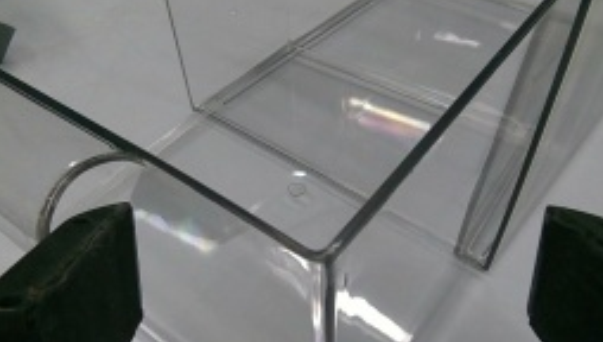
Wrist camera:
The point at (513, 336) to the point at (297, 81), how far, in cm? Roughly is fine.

16 centimetres

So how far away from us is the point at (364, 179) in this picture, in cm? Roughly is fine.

22 centimetres

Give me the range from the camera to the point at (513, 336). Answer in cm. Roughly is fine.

16 centimetres

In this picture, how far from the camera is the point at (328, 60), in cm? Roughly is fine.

27 centimetres

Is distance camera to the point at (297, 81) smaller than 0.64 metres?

yes

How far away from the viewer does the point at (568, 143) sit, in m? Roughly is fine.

0.20 metres

